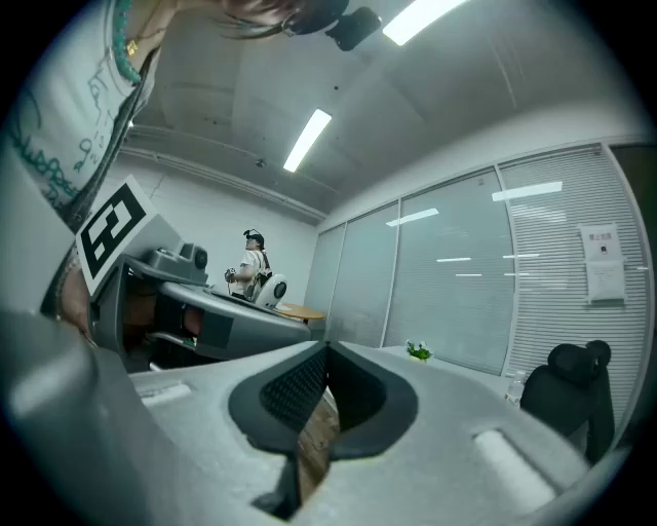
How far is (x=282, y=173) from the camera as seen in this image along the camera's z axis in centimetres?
322.6

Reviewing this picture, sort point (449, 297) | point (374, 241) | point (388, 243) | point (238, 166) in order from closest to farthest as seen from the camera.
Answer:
point (449, 297), point (388, 243), point (374, 241), point (238, 166)

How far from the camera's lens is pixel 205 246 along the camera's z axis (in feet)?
8.580

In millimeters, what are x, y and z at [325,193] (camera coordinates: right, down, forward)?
(-84, -1835, 3771)

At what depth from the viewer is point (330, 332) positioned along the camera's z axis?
233.5 cm

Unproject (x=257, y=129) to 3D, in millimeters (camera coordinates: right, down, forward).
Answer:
(-1395, -2620, 2280)

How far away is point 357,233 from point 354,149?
1674 mm

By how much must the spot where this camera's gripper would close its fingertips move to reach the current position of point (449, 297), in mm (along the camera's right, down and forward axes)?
(998, 214, 978)

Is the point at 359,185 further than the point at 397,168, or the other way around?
the point at 359,185

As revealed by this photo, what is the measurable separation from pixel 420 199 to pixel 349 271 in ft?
4.477

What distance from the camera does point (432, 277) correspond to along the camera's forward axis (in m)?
1.256

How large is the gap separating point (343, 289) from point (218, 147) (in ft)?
13.233

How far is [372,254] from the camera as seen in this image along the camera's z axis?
2018mm

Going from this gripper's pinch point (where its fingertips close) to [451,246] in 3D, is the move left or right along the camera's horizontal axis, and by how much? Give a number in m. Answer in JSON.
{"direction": "right", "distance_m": 1.087}

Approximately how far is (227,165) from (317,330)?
12.777 feet

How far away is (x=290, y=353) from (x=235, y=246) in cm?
343.2

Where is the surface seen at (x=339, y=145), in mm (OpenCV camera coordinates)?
(189, -2247, 2486)

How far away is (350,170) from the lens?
9.833 ft

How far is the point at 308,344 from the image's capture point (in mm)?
98

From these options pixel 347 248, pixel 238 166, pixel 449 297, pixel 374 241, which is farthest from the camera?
pixel 238 166

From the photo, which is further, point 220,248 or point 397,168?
point 220,248

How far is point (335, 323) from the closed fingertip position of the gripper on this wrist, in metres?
2.343

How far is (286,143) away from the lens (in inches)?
100.24

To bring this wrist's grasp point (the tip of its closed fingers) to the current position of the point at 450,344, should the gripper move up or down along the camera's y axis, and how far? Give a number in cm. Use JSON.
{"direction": "down", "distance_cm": 57.3}

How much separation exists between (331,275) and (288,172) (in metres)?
2.530

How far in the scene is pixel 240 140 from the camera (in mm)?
2496

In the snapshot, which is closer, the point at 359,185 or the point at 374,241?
the point at 374,241
